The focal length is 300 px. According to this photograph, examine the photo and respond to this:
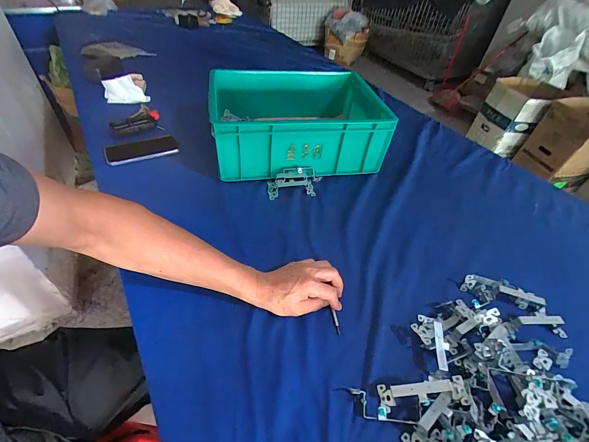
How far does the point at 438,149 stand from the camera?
32.80 inches

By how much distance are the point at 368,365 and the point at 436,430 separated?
4.04 inches

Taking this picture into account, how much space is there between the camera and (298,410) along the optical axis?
372 mm

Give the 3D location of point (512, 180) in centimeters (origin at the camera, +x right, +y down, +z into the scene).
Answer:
(55.4, -10.3, 75.7)

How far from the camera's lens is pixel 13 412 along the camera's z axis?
1.285 feet

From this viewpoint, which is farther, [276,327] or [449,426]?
[276,327]

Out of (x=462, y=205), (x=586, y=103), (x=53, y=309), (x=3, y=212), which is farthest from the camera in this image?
(x=586, y=103)

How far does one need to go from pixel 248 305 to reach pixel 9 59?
5.733 ft

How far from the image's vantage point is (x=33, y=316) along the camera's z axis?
3.485 ft

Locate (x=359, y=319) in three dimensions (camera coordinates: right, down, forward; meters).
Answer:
(0.105, 0.159, 0.479)

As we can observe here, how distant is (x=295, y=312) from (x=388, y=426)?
18.1 cm

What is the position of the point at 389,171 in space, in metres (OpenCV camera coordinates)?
(0.244, -0.128, 0.767)

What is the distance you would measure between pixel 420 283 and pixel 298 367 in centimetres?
27.0

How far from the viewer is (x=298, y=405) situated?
1.232ft

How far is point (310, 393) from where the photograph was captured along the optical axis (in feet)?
1.266

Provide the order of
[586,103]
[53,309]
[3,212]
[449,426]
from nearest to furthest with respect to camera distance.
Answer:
[3,212]
[449,426]
[53,309]
[586,103]

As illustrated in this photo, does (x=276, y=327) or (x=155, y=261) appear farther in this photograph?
(x=276, y=327)

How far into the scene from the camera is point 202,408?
0.365 meters

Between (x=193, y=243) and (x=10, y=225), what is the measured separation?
0.626 ft

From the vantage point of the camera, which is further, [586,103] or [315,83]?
[586,103]

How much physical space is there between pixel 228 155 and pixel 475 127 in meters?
2.089

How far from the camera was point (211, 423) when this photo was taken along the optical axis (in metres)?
0.354

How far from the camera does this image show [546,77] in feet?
6.219
